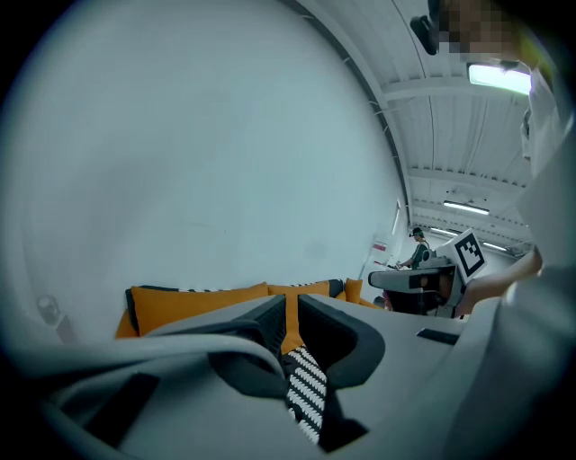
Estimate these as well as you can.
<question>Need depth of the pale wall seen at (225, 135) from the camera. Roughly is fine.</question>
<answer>44 centimeters</answer>
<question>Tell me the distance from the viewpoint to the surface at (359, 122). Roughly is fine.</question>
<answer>101 centimeters</answer>
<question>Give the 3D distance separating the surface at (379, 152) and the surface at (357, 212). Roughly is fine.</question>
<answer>97 centimeters</answer>
